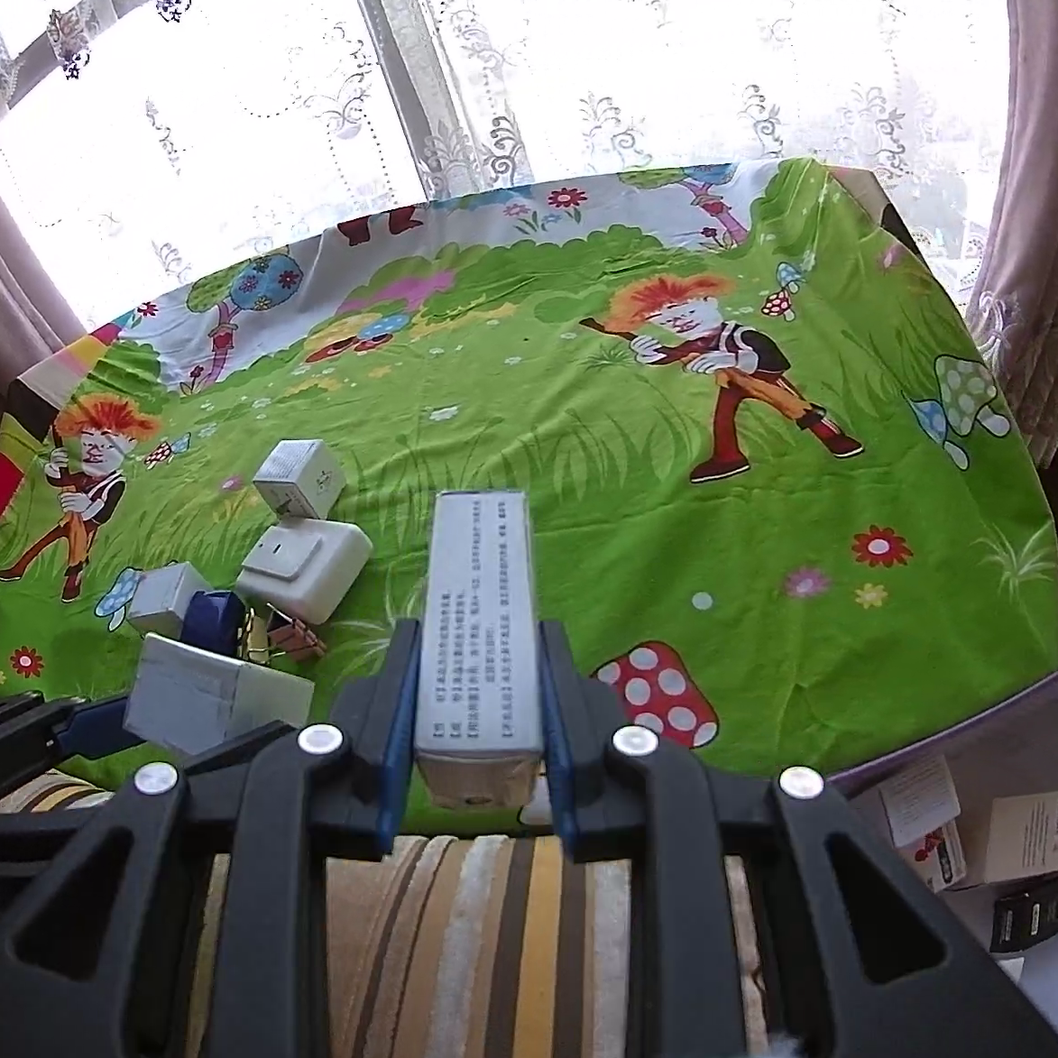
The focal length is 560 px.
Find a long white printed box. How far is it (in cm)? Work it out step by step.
Location: (480, 623)
Edge pixels: (421, 649), (537, 649)
Apparent size = 537 - 421 = 116 px
True size ≈ 2.2 cm
Distance = focal length × true size / apparent size = 560 × 2.2 / 116 = 10.6 cm
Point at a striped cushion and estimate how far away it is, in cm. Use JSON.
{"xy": [473, 921], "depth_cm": 13.0}
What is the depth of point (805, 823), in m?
0.053
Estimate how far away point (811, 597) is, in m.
0.233
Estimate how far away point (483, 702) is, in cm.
9.4
